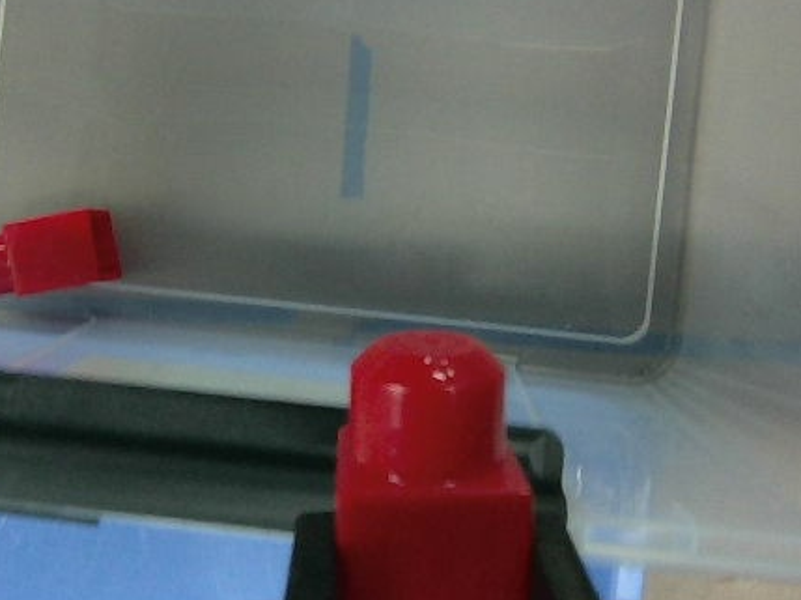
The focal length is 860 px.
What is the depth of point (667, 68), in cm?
38.9
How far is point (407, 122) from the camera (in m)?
0.392
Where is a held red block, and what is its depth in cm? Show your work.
Pixel: (432, 509)
Edges: (337, 512), (534, 512)
Size in pixels = 534 - 337 = 197 px
True size ≈ 3.4 cm
Depth = focal length · true size / size in pixels = 860 · 3.4 / 197 = 14.8 cm
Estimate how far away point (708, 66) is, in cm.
38.9
